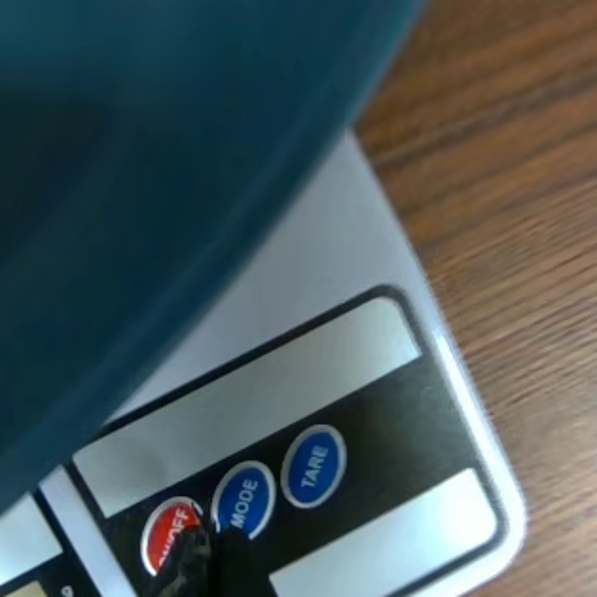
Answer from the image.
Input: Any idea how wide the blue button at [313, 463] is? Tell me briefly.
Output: The width of the blue button at [313, 463] is 1.1 centimetres.
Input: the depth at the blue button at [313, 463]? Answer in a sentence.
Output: Looking through the camera, the blue button at [313, 463] is about 11.3 centimetres away.
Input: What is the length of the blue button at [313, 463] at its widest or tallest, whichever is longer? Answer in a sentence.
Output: The span of the blue button at [313, 463] along its longest direction is 1.6 centimetres.
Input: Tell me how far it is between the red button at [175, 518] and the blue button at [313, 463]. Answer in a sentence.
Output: The estimated distance from the blue button at [313, 463] to the red button at [175, 518] is 2.7 centimetres.
